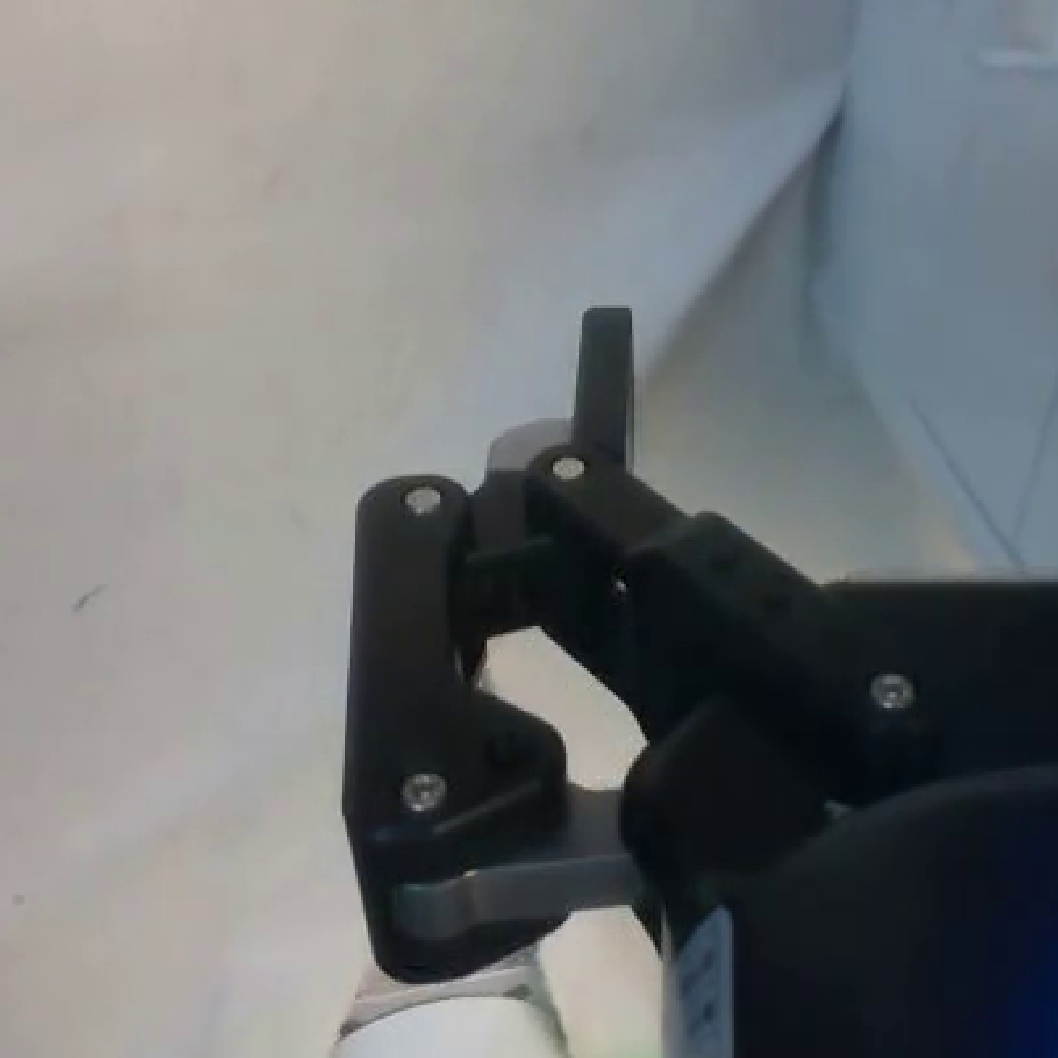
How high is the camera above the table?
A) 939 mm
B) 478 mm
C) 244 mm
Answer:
B
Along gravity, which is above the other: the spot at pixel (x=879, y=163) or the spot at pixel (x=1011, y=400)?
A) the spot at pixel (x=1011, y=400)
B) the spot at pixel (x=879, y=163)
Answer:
A
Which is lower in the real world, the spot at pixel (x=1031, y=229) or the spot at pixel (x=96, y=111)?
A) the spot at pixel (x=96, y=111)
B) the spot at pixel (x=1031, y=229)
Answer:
A
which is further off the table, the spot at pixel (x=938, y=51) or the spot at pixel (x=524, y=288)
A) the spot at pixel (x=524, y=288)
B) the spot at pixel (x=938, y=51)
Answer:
B
